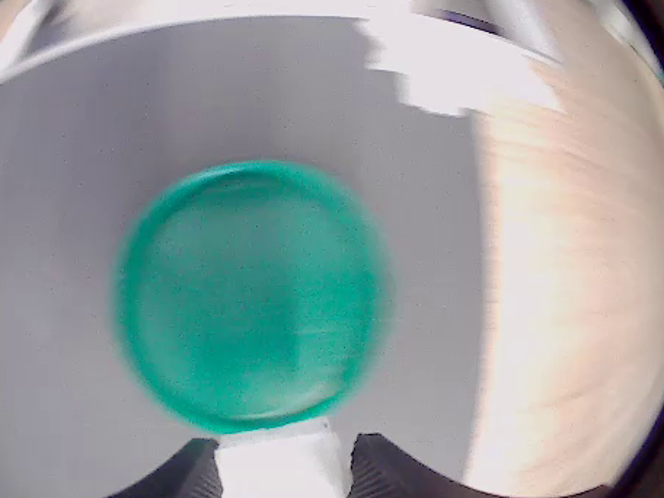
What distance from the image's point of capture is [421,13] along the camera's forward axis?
0.156 meters

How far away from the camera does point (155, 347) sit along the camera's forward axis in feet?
0.385

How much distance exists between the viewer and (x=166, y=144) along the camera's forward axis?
12.7 cm

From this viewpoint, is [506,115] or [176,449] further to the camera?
[506,115]

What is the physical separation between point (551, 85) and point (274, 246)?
0.154m

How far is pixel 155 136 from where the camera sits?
0.127 meters

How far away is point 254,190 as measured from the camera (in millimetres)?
126

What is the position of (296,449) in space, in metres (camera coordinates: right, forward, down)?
(-0.010, 0.119, 0.066)

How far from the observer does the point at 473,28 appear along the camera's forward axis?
15.0cm

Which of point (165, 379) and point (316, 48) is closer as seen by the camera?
point (165, 379)

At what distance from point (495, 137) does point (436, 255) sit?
5.5 cm

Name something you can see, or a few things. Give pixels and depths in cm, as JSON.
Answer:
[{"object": "terminal", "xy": [284, 476], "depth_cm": 11.7}]

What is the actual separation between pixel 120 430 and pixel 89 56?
0.506 ft

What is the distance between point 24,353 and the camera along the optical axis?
0.362 ft

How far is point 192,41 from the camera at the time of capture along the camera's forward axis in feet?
0.435

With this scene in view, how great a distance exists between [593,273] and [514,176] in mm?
64

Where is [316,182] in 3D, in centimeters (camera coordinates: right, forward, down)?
(-0.5, 12.4, -2.0)
